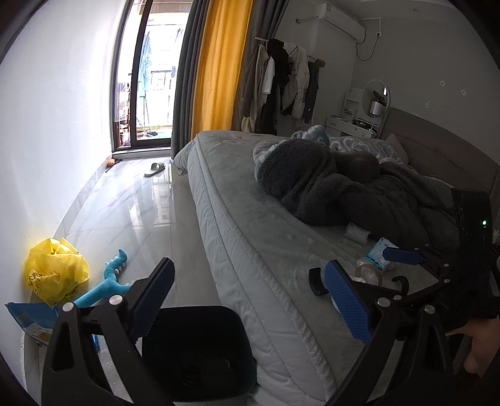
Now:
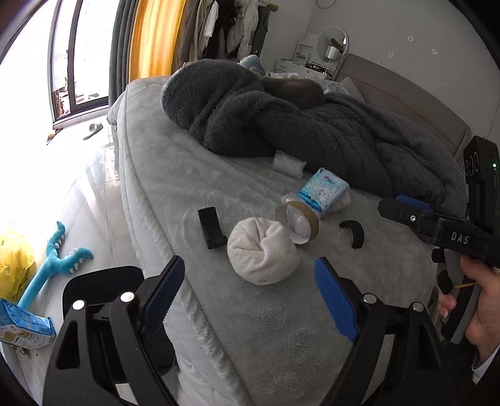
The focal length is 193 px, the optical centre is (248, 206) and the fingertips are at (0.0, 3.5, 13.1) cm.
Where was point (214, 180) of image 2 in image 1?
[310, 246]
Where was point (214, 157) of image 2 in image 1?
[304, 226]
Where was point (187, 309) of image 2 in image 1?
[303, 335]
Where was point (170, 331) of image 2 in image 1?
[273, 355]
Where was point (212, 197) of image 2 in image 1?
[312, 259]
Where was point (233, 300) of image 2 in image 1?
[333, 327]
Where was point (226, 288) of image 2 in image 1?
[328, 320]
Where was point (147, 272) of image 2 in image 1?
[255, 311]
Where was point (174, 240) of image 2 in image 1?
[288, 288]
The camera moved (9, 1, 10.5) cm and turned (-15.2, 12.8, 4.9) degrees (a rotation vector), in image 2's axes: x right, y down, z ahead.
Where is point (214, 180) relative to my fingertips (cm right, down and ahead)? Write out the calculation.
Same point in image 1: (310, 246)
Lens distortion: too large to triangulate
Estimated depth ≈ 27.9 cm
Right of the camera ≈ -5.0 cm
Down from the camera ≈ -3.9 cm
Offset = (right, down, depth) - fingertips = (-5.0, -3.9, 27.9) - (0.0, 3.5, 13.1) = (-5.0, -7.4, 14.8) cm
Between the fingers? no
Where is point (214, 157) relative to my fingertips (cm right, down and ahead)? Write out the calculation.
Same point in image 1: (304, 226)
Lens distortion: too large to triangulate
Estimated depth ≈ 32.3 cm
Right of the camera ≈ -5.8 cm
Down from the camera ≈ -8.5 cm
Offset = (right, down, depth) - fingertips = (-5.8, -8.5, 32.3) - (0.0, 3.5, 13.1) = (-5.8, -12.0, 19.2) cm
Between the fingers? no
